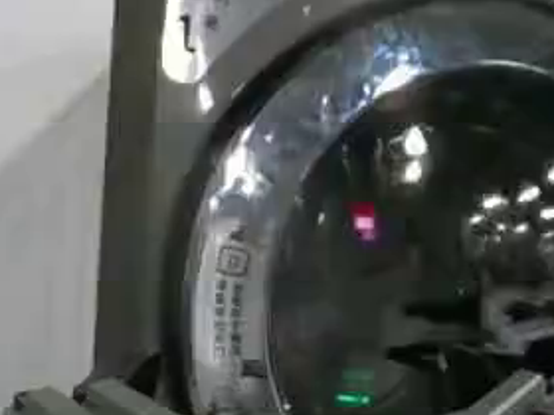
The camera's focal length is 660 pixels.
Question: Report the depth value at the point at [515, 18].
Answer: Approx. 58.2cm

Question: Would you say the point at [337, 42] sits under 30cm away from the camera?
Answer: Nope

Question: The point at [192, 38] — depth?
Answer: Approx. 56.1cm

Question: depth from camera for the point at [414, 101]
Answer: Approx. 60.0cm

